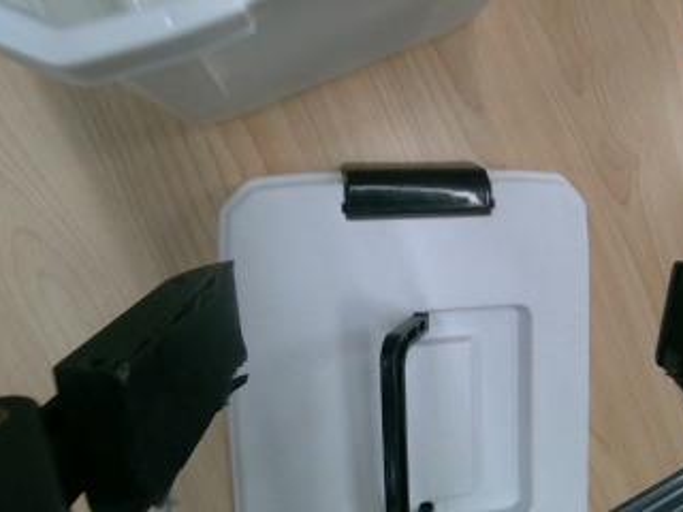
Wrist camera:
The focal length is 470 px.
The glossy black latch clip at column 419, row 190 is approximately 0.9 inches in width.
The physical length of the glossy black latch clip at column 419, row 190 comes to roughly 2.7 inches.
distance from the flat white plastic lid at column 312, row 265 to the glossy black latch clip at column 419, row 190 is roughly 2.4 inches
